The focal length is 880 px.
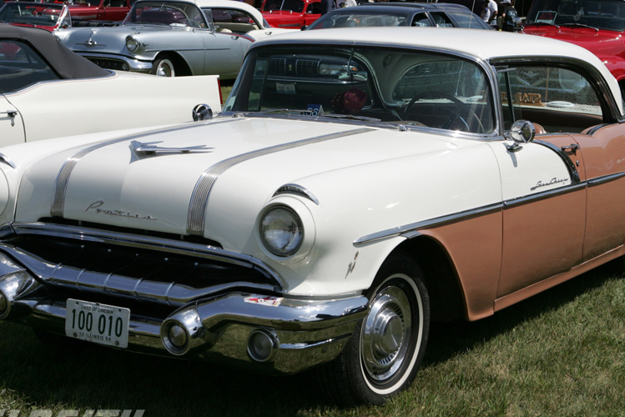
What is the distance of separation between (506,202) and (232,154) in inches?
47.8

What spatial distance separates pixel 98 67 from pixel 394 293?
4164mm

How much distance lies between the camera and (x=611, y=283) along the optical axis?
16.4ft

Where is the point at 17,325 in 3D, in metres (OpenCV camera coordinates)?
(-1.40, 0.56, 4.21)

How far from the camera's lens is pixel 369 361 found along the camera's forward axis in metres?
3.33

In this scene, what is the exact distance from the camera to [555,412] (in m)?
3.44

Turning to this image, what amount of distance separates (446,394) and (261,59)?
196cm

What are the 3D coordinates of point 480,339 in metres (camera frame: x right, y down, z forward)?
(0.79, 0.62, 4.12)

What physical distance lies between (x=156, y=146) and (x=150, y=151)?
89 millimetres

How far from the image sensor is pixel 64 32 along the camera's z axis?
12.3 meters

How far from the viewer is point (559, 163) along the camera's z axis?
13.5 ft

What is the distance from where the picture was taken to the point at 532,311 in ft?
15.0

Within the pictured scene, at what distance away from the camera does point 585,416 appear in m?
3.40

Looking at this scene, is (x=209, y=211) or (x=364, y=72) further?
(x=364, y=72)

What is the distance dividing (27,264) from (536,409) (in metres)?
2.05

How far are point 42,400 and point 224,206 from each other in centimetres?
111

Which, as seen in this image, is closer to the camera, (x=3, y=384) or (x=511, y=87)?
(x=3, y=384)

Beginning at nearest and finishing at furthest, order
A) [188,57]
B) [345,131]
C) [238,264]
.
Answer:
[238,264] → [345,131] → [188,57]

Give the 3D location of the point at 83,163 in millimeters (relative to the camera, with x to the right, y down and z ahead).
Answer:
(-895, -175, 3452)

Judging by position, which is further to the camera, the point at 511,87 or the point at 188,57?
the point at 188,57

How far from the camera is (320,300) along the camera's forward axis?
2.94m

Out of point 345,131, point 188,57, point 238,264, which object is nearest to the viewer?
point 238,264

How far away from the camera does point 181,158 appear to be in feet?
11.0
